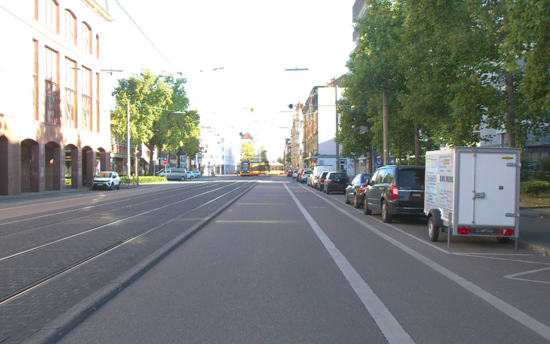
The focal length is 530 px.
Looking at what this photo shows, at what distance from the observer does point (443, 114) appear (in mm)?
27758

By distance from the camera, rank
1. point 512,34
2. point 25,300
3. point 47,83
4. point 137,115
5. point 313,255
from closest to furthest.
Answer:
point 25,300 → point 313,255 → point 512,34 → point 47,83 → point 137,115

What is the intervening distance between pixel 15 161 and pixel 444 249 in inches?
1217

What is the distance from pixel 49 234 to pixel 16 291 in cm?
608

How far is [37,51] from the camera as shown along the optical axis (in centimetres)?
3757

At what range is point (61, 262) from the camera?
8.47m

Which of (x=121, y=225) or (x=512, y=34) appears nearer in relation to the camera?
(x=512, y=34)

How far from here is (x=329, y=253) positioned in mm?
9944

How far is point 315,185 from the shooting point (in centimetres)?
4605

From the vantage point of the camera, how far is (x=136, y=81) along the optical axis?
76098 mm

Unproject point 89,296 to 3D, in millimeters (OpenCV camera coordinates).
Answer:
(-2151, 1380, 6124)

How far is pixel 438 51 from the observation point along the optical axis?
2527 cm

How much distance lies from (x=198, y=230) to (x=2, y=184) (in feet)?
82.8

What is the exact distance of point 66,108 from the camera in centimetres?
4305

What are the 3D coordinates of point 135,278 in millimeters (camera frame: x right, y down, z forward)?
(-1895, 1370, 7153)

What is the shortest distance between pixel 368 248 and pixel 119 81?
7112 cm

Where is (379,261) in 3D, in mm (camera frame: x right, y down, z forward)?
(1830, 1482, 9177)

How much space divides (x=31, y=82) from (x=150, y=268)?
32727 mm

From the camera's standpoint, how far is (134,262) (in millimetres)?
8338

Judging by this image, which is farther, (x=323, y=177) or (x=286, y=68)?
(x=323, y=177)

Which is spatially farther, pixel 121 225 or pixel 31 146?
pixel 31 146

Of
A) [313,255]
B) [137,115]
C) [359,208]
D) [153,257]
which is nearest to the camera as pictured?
[153,257]

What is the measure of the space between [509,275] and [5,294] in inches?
279
